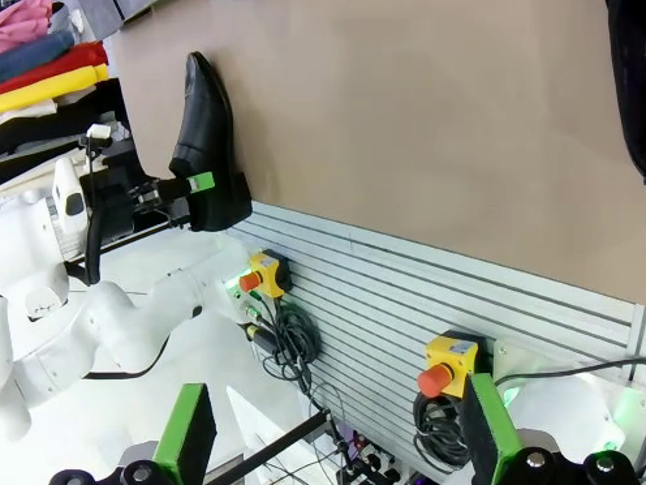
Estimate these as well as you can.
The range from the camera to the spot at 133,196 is 58.8 centimetres.
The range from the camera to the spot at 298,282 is 100.5 centimetres.
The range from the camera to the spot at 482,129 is 37.6 centimetres.
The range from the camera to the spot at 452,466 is 75.6 centimetres.
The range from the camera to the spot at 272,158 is 64.2 centimetres.
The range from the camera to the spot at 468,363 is 61.9 centimetres.
